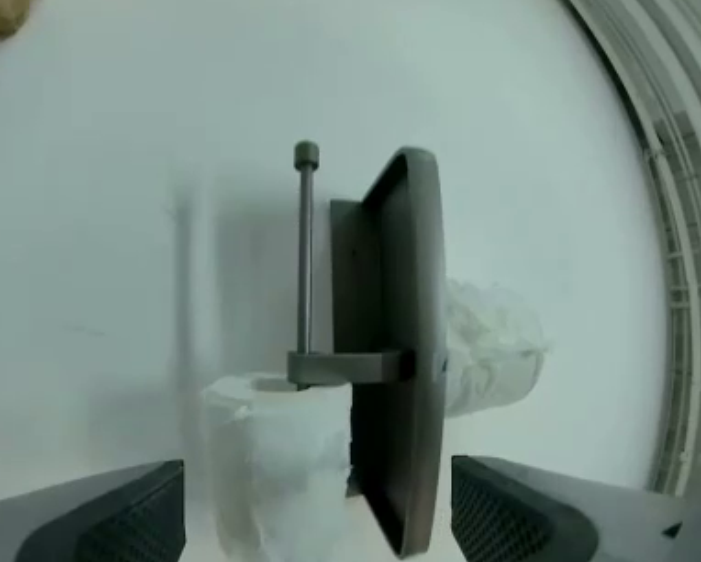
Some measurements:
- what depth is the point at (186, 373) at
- about 7.5in
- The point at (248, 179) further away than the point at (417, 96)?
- no
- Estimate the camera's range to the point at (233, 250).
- about 8.6in
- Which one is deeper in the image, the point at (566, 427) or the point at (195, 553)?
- the point at (566, 427)
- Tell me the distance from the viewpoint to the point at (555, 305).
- about 13.8in
